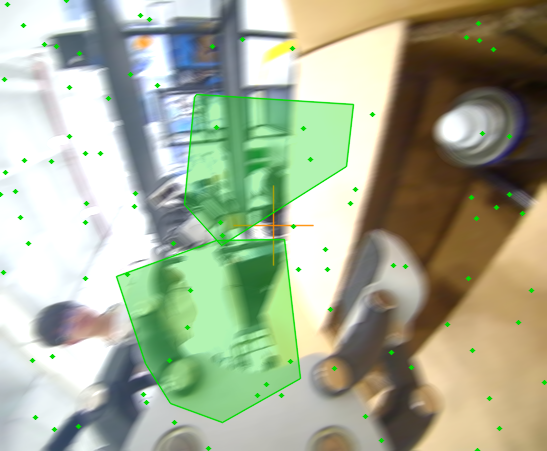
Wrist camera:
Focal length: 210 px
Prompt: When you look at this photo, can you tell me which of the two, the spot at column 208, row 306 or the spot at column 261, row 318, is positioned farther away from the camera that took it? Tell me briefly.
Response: The spot at column 261, row 318 is the farther one.

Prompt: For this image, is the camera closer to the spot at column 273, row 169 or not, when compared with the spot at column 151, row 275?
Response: No.

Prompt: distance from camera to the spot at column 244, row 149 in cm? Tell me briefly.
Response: The depth is 65.7 centimeters.

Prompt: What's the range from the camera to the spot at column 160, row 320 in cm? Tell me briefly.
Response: 7.5 centimeters, roughly.

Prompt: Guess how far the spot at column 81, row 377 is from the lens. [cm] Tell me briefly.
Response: I'd estimate 279.9 centimeters.

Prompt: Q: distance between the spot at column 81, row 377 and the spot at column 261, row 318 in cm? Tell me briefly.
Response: Roughly 356.7 centimeters in a straight line.

